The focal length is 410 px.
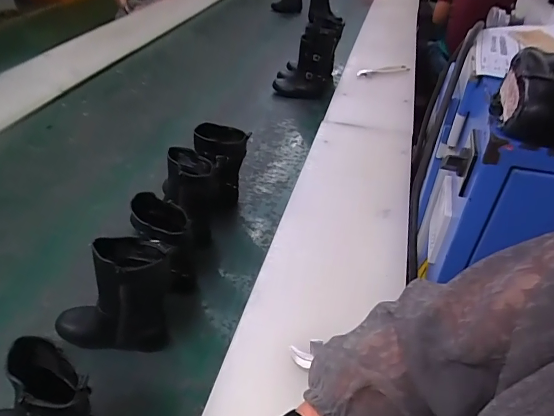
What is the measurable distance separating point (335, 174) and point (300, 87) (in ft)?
1.608

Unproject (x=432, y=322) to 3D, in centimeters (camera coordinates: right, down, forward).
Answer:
(12.8, 9.4, 33.4)

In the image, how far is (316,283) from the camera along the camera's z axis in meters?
0.942

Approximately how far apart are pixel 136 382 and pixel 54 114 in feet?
3.198

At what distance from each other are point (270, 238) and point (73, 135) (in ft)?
2.196

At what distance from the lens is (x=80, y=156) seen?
3.334ft

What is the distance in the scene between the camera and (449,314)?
33.2cm

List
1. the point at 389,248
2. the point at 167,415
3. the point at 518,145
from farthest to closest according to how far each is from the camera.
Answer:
the point at 389,248 → the point at 167,415 → the point at 518,145

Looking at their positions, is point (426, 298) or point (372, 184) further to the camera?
point (372, 184)

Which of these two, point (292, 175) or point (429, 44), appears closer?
point (292, 175)

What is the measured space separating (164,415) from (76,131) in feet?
2.809

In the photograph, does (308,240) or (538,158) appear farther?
(308,240)

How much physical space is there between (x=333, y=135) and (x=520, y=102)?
27.81 inches

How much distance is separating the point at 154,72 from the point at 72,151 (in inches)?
24.01

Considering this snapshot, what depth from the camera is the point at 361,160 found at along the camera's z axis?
1.030 metres

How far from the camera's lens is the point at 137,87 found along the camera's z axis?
4.409 ft

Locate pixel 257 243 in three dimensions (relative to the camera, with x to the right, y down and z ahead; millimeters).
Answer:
(-40, 73, 846)

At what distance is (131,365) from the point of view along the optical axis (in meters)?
0.621

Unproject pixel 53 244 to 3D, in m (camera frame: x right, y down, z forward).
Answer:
(-0.430, 0.071, 0.782)

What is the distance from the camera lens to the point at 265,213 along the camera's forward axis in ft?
2.958

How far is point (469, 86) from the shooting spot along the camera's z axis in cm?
57.2

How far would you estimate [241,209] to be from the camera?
0.908 meters

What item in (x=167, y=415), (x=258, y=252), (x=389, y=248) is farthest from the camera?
(x=389, y=248)
